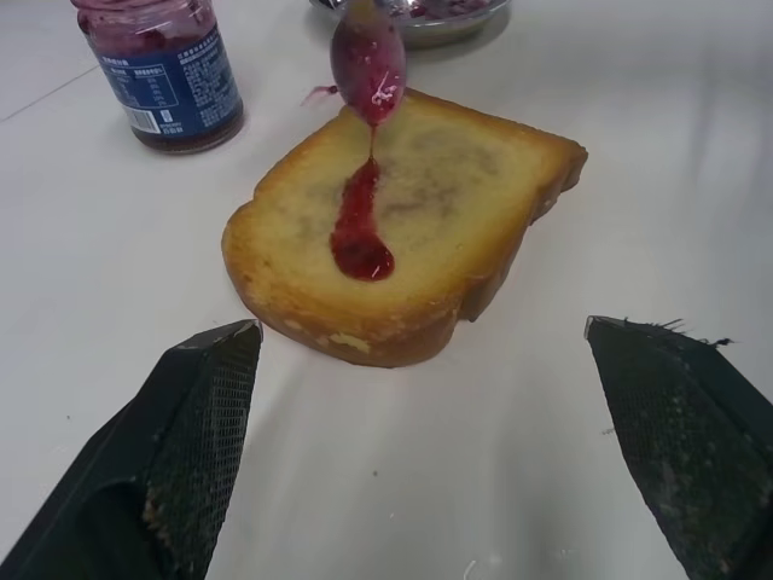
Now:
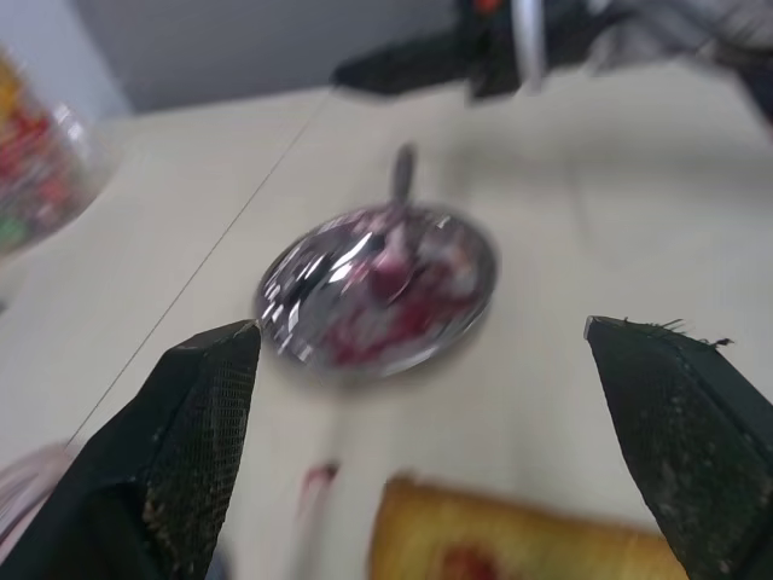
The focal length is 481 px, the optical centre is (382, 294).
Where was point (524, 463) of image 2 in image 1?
[486, 105]
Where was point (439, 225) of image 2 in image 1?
out of view
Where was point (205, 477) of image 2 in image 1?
on the gripper
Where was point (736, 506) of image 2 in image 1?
on the gripper
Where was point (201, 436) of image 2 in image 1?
on the gripper
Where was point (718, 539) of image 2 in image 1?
on the gripper
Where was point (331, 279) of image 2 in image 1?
out of view
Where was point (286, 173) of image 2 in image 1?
out of view
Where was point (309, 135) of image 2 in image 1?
out of view
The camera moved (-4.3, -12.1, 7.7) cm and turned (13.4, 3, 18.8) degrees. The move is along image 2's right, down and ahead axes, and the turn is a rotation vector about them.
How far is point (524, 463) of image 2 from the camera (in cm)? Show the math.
Match in image 1: (486, 105)
Lens distortion: small
With the camera's turn undone = (486, 105) rotated by (-13.4, -3, -18.8) degrees = (410, 208)
Parallax in y = 208 - 463 = -255 px
Pixels from centre = 208 - 294 = -86 px
Depth = (focal length * move down - pixels from centre * move ahead) / parallax = (481 * (-12.1) - (-86) * 7.7) / (-255) = (-5820.1 - (-662.2)) / (-255) = -5157.9 / (-255) = 20.2 cm
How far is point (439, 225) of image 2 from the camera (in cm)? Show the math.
Match in image 1: out of view, so can't triangulate
Depth by eye ~ 29.6 cm
